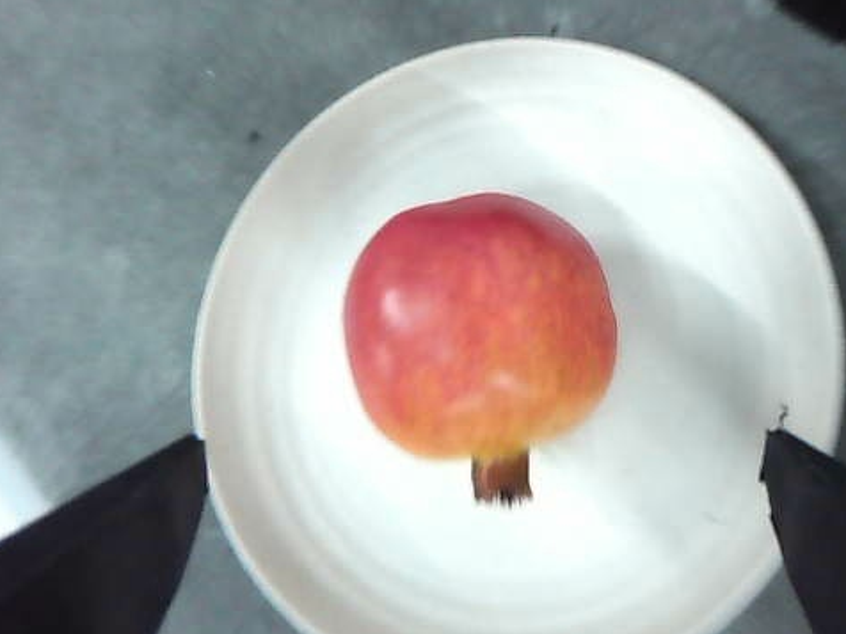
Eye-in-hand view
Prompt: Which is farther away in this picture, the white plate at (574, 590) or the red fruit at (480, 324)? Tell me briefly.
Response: The white plate, it's more distant.

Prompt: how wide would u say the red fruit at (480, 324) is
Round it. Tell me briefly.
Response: Around 7 centimeters across.

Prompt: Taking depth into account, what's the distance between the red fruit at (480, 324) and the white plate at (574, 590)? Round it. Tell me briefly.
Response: The distance is about 10 centimeters.

